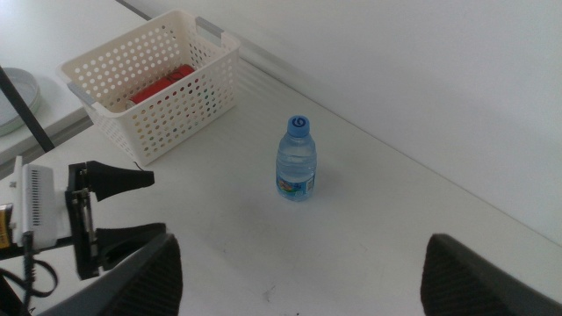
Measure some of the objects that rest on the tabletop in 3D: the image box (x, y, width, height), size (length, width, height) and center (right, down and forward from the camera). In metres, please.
1. clear plastic water bottle: [276, 116, 41, 85]; [0.053, 0.045, 0.163]; [0.023, 0.015, 0.610] m

